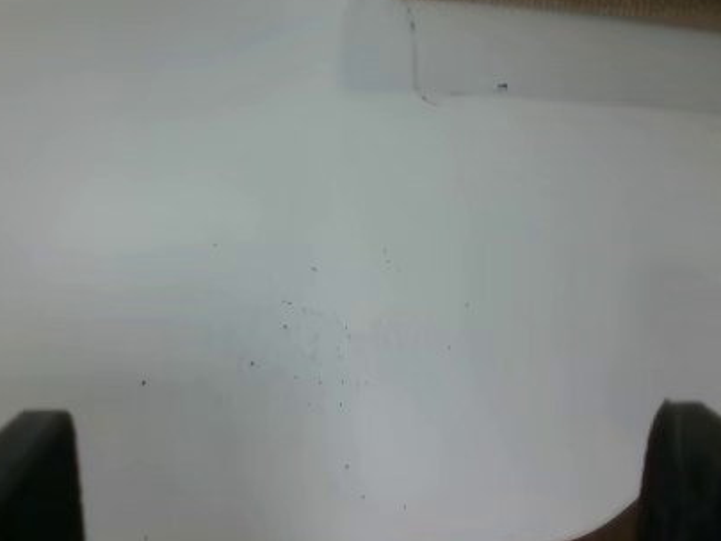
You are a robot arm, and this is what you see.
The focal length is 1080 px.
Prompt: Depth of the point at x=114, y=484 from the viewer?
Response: 32.7cm.

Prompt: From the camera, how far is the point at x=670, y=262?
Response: 35.0cm.

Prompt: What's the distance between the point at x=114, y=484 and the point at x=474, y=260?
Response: 13.1cm.

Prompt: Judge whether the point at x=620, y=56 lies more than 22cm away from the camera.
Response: Yes.

